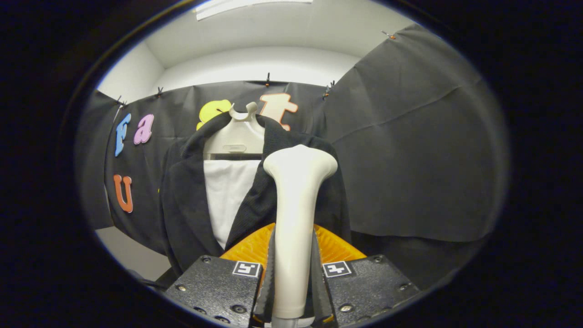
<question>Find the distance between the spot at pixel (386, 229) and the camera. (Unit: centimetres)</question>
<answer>30.3 cm.</answer>
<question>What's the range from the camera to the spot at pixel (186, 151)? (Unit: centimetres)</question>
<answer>23.2 cm.</answer>
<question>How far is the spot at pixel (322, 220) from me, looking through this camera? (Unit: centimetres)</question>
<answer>22.1 cm.</answer>
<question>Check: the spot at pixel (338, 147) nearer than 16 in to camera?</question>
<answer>No.</answer>
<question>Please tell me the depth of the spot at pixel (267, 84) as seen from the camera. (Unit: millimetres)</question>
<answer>713 mm.</answer>
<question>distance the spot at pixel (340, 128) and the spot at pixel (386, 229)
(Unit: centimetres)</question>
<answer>46.3 cm.</answer>
